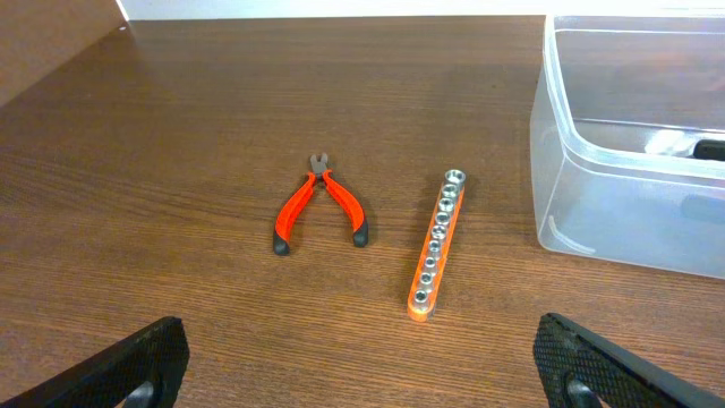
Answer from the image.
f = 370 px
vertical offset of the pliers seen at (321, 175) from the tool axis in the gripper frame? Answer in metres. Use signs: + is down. 0.045
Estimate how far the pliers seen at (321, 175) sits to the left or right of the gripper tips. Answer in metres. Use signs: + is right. -0.037
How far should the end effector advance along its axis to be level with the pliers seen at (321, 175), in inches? 9.0
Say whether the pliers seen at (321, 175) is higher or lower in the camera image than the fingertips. higher
